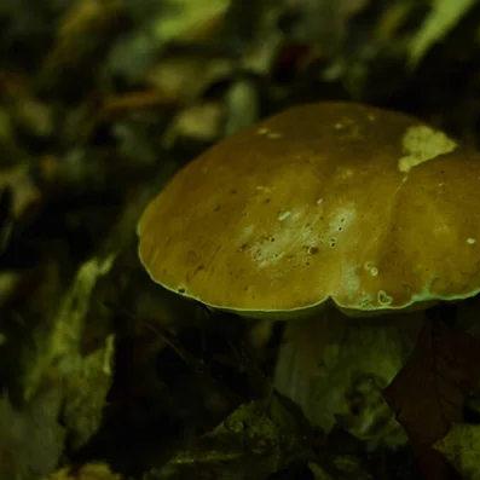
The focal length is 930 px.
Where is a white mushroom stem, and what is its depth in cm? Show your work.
Position in the image: (346, 369)
Edges: (279, 392), (414, 343)
Size in the image = sqrt((414 - 279)**2 + (392 - 343)**2) = 144 px
Physical size ~ 4.8 cm
Depth = focal length * physical size / size in the image = 930 * 4.8 / 144 = 31.0 cm
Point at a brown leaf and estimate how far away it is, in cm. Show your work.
Position in the image: (435, 381)
Edges: (409, 437), (460, 331)
Size in the image = sqrt((460 - 409)**2 + (437 - 331)**2) = 118 px
Physical size ~ 3.5 cm
Depth = focal length * physical size / size in the image = 930 * 3.5 / 118 = 27.6 cm
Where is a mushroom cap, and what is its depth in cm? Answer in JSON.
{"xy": [348, 218], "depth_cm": 26.9}
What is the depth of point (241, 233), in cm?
27.3
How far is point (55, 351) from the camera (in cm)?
33.5
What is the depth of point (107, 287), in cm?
34.4
